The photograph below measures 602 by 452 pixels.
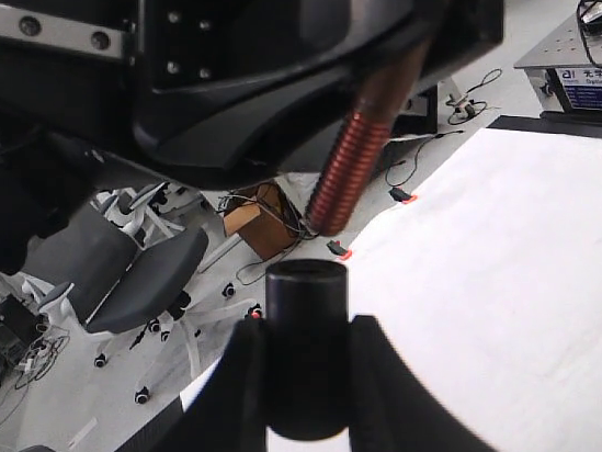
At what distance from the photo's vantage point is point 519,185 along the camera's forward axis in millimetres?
653

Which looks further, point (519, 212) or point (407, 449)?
point (519, 212)

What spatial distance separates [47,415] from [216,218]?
1.37 meters

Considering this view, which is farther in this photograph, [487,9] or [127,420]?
[127,420]

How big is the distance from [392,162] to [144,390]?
5.027 ft

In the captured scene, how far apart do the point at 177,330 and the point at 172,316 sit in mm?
254

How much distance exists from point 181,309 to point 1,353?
1.95 metres

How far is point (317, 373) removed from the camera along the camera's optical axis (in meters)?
0.10

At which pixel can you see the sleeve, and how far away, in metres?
(306, 371), 0.103 metres

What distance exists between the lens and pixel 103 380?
8.916ft

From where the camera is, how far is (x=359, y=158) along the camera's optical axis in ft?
0.33

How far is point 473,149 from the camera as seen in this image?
0.78 m

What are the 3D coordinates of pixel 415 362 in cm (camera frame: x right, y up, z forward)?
(11.3, -13.4, 54.2)

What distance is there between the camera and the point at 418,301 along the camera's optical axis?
60.7 cm

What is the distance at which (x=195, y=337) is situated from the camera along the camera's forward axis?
2409 millimetres

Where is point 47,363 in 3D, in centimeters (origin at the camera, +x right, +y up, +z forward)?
(-156.4, -84.5, 338.9)

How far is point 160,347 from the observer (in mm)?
2595

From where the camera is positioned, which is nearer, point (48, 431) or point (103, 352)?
point (48, 431)
